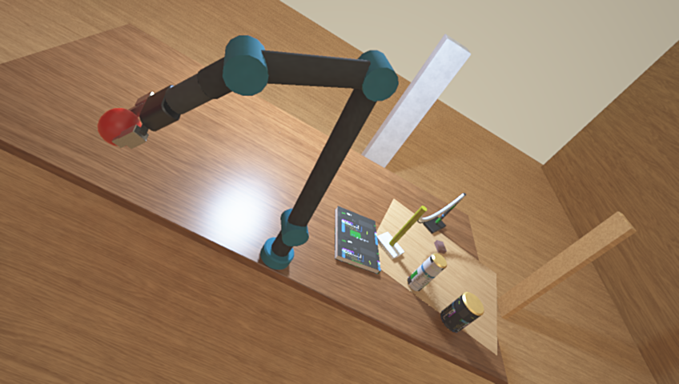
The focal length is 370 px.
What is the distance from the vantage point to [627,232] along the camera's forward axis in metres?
1.879

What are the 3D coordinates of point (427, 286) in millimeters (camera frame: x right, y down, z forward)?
(283, 303, 1177)

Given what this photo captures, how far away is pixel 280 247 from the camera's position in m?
0.898

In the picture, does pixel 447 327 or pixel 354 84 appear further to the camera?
pixel 447 327

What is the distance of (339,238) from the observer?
110.3 cm

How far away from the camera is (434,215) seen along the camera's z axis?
130.3 cm

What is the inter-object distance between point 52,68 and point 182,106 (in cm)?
76.2

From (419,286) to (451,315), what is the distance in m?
0.117

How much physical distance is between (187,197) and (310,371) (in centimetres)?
92.0

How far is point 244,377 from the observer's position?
1.335 metres

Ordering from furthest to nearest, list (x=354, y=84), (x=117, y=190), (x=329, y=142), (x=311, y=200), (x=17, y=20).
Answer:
1. (x=17, y=20)
2. (x=117, y=190)
3. (x=311, y=200)
4. (x=329, y=142)
5. (x=354, y=84)

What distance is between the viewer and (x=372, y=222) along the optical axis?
124.7 centimetres

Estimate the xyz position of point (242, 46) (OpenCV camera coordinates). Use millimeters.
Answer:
(-137, -206, 519)

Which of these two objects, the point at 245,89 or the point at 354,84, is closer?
the point at 245,89

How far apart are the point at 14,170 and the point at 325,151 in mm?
1447

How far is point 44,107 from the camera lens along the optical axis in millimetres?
926

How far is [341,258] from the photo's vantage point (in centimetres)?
105.8
